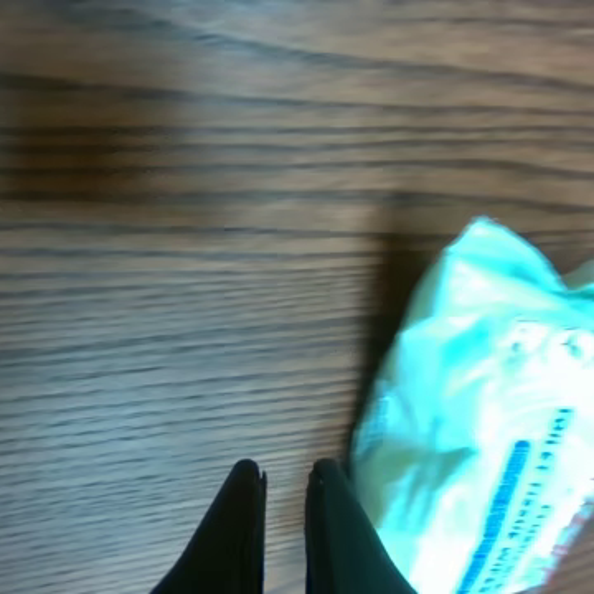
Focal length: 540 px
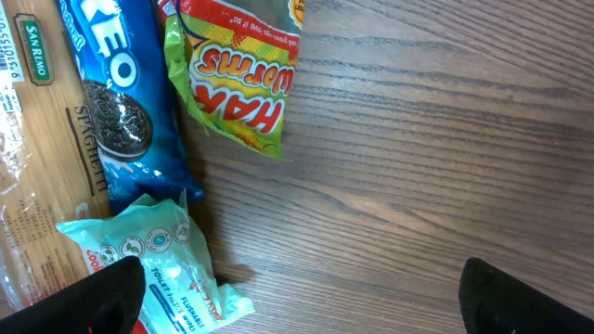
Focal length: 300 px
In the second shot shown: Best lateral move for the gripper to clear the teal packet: right.
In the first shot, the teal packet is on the right.
